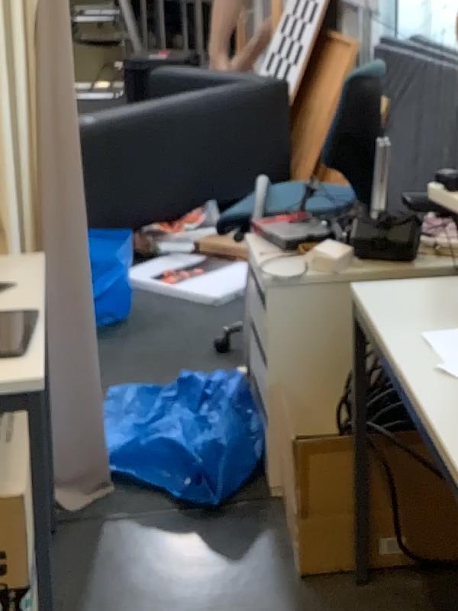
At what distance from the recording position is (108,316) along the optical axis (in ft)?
14.9

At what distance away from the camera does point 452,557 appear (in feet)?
9.91

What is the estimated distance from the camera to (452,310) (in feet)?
8.50

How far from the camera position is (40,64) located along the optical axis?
120 inches

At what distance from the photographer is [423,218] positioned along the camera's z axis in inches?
125

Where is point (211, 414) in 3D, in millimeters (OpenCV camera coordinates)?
(-45, 299, 3529)

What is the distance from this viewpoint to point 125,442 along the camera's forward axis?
3.43m

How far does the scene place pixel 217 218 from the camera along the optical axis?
15.1 ft

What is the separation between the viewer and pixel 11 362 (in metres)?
2.44

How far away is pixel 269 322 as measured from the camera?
133 inches

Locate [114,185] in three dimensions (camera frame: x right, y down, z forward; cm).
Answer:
(-46, -49, 500)
